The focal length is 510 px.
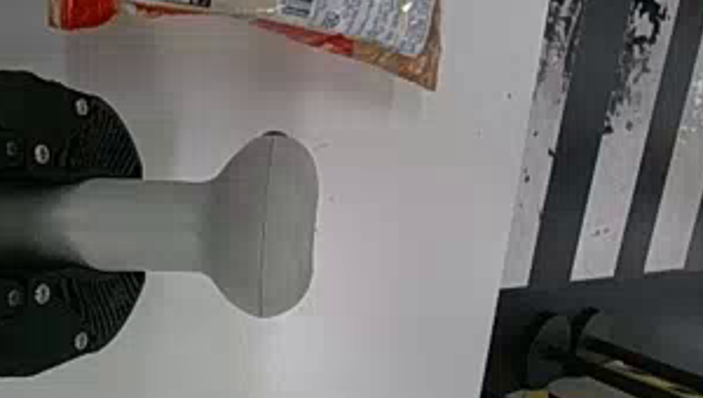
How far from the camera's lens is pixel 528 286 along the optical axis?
6.580 ft

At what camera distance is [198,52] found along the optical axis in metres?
0.26

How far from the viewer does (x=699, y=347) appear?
3.60m

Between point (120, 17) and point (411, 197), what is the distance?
8.80 inches

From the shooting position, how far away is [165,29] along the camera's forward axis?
0.24 meters

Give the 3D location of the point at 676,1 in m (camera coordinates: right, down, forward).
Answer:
(1.368, -0.839, 2.324)

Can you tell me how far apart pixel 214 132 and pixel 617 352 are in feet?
8.13

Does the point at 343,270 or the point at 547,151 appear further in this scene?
the point at 547,151

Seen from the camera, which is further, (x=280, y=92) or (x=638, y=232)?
(x=638, y=232)

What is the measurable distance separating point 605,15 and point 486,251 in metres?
1.89

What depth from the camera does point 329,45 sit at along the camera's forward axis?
10.74 inches

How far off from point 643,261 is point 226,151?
9.378ft

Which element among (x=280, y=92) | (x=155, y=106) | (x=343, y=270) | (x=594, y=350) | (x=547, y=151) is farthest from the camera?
(x=594, y=350)

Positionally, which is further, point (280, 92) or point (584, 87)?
point (584, 87)

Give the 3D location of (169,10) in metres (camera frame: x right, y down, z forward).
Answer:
(-0.074, -0.077, 0.203)

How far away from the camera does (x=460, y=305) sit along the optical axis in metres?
0.43

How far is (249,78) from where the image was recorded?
10.86 inches

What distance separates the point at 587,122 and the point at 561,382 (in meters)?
1.08

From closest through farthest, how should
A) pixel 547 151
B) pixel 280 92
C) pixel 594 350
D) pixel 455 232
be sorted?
pixel 280 92 < pixel 455 232 < pixel 547 151 < pixel 594 350

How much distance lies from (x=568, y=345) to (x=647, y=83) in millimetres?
1174

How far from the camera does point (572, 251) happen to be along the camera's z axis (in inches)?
85.70

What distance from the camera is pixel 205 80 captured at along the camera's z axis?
0.26 m

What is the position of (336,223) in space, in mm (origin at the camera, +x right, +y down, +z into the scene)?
(-11, 16, 332)
